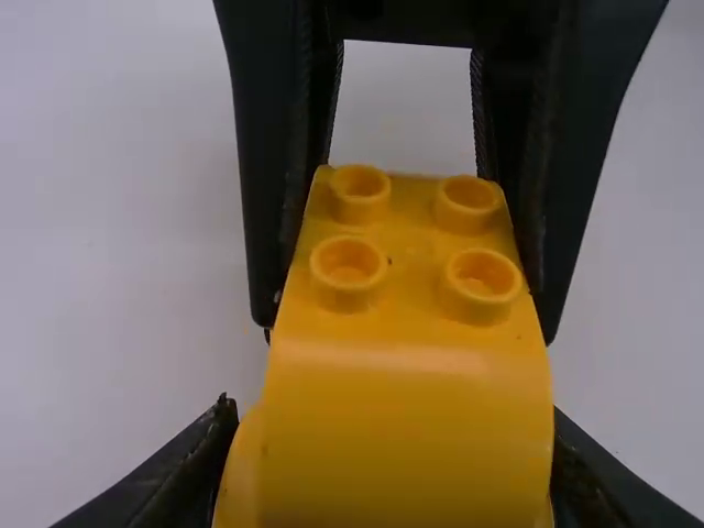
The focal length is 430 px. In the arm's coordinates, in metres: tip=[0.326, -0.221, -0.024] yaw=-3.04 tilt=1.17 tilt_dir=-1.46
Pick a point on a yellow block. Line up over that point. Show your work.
Yellow block: at (402, 413)
Going straight down, the gripper lands at: (363, 424)
Error right in the image ≈ 0.005 m
Error up in the image ≈ -0.016 m, ignoring height (the point only appears above the landing spot because of the viewpoint)
Image right, in the arm's axes = (cos(yaw), sin(yaw)) = (cos(-3.04), sin(-3.04)) = (-0.995, -0.101)
Image up, in the arm's axes = (-sin(yaw), cos(yaw)) = (0.101, -0.995)
Move = error right × image right + error up × image up = 0.005 × (-0.995, -0.101) + (-0.016) × (0.101, -0.995) = (-0.007, 0.015) m
Goal = tip + move = (0.326, -0.221) + (-0.007, 0.015) = (0.319, -0.206) m
Length of the move = √((-0.007)² + 0.015²) = 0.017 m
Lined up before the move (within 0.02 m)? 0.017 < 0.02, so yes
